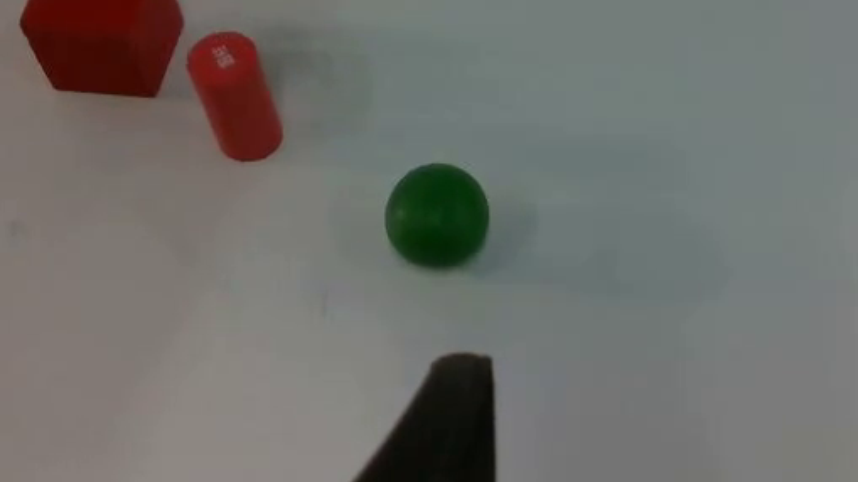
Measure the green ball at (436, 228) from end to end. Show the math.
True size ≈ 4.3 cm
Edge pixels: (436, 164), (436, 267)
Size in pixels = 267 − 164 = 103 px
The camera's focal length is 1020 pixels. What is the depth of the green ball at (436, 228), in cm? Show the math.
Distance = focal length × true size / size in pixels = 1020 × 4.3 / 103 = 42.6 cm
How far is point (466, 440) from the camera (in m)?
0.093
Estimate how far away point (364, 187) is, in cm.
46.0
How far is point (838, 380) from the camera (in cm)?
41.5
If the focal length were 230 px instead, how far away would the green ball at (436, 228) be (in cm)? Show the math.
Distance = focal length × true size / size in pixels = 230 × 4.3 / 103 = 9.6 cm
